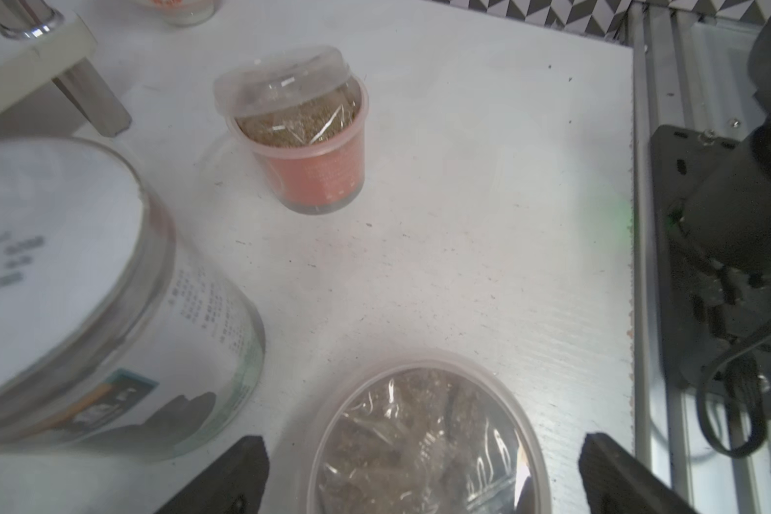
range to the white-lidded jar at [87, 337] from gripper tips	3in
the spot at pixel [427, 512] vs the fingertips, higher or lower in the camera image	lower
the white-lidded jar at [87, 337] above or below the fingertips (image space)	above
